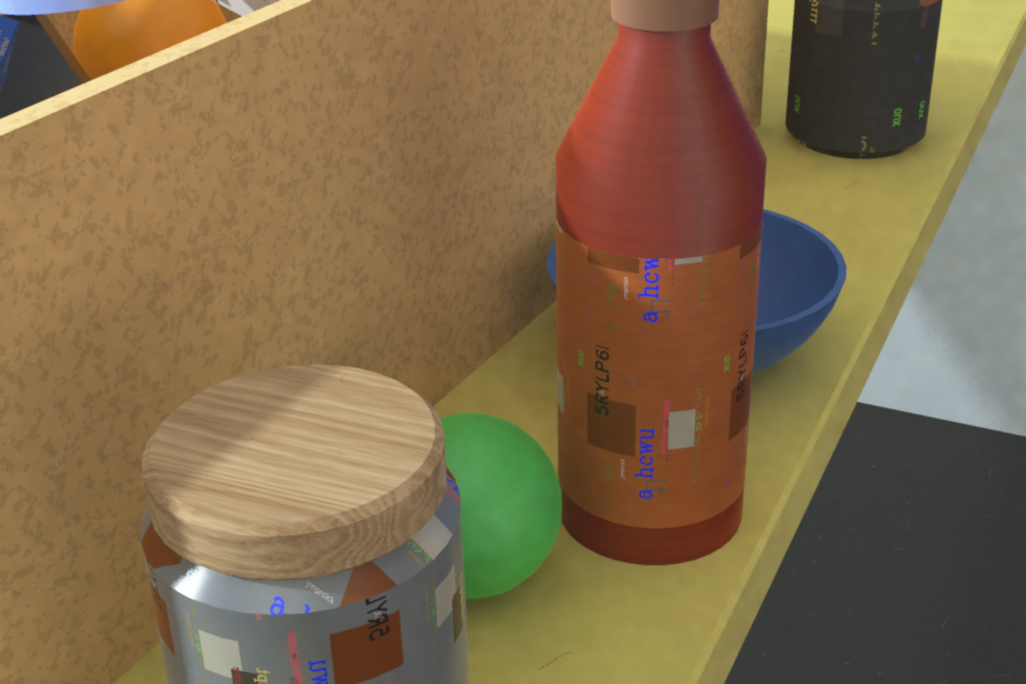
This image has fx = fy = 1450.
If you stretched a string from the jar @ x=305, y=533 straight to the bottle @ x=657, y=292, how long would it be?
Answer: About 15.7 centimetres.
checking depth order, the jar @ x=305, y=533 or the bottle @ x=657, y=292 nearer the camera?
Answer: The jar.
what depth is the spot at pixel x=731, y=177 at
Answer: About 40.6 centimetres.
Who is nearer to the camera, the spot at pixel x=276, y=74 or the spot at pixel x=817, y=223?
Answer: The spot at pixel x=276, y=74.
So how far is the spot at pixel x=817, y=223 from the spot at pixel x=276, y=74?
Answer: About 33.6 centimetres.
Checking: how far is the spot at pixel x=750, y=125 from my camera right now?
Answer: About 41.9 centimetres.
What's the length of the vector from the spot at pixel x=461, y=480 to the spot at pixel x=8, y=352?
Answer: About 13.2 centimetres.
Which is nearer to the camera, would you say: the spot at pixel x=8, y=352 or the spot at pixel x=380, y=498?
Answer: The spot at pixel x=380, y=498.
